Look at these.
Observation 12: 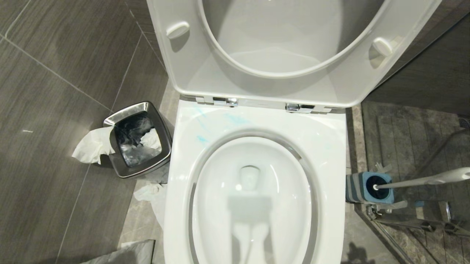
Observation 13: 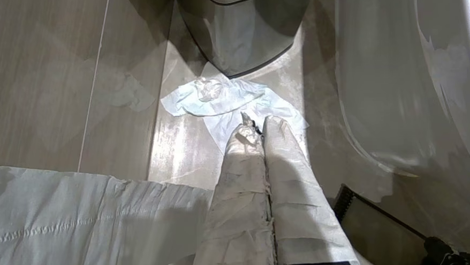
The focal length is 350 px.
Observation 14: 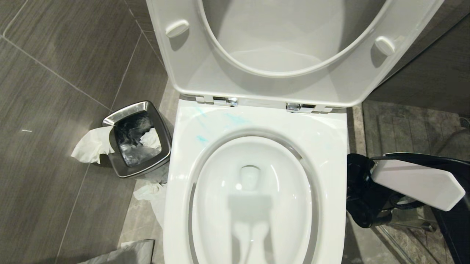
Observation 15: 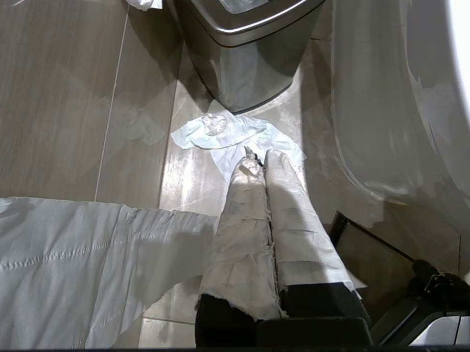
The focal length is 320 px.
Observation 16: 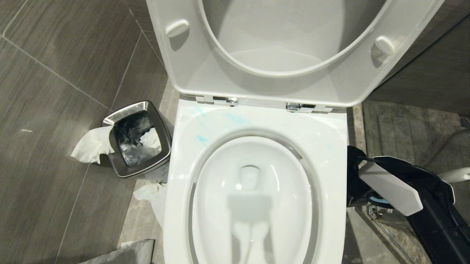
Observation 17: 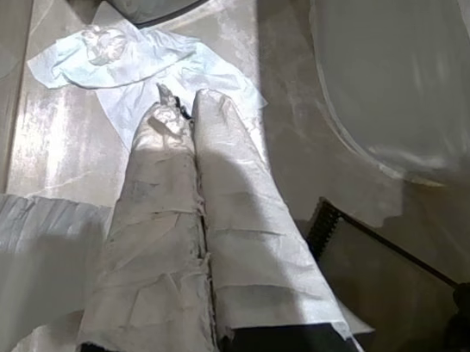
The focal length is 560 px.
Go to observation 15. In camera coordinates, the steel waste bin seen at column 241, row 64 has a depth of 18 inches.
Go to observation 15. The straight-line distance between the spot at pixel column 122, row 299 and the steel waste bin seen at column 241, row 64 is 14 inches.
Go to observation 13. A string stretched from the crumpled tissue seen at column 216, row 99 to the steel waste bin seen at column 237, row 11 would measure 10 inches.
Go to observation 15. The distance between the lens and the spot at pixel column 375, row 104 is 19 inches.
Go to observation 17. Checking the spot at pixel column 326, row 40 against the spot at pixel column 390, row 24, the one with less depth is the spot at pixel column 390, row 24.
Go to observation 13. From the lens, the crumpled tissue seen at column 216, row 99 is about 26 inches away.
